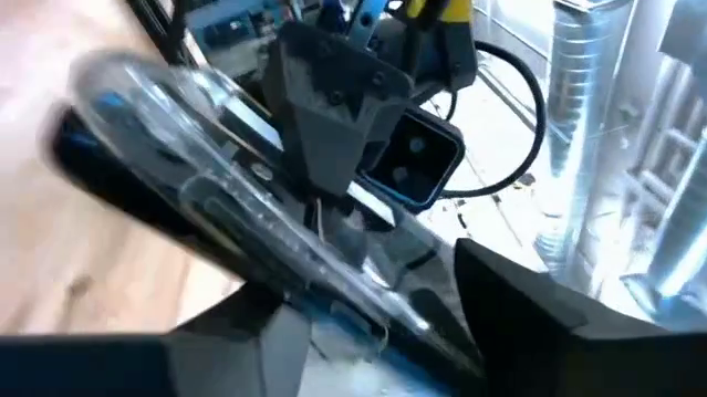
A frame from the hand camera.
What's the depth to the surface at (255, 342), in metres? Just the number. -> 0.061
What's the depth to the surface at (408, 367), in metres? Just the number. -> 0.088
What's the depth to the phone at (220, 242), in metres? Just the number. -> 0.087
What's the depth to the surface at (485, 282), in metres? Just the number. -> 0.085
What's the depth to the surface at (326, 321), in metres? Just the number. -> 0.088
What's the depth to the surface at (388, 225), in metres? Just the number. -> 0.125
